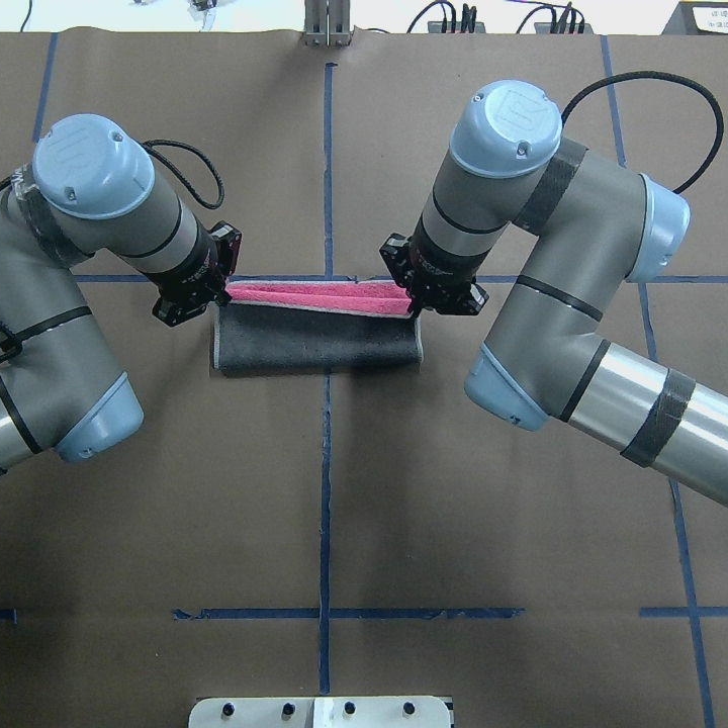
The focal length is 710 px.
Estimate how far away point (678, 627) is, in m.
0.756
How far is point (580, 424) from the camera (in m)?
0.566
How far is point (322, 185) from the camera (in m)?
0.945
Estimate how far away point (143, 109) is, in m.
0.984
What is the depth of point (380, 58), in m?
1.025
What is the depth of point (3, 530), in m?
0.786
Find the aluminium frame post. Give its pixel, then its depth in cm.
(327, 22), 98.9 cm
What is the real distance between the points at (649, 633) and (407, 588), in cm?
26.1
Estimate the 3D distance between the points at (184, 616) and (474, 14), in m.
0.984
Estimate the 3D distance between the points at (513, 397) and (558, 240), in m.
0.130
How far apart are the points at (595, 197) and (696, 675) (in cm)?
52.2
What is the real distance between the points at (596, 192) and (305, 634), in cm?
52.2
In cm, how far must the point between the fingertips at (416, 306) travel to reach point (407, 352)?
5.5
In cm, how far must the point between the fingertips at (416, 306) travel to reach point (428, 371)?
8.0
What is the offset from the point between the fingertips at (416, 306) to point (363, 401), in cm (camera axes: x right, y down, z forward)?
-6.2, 11.3, 0.1
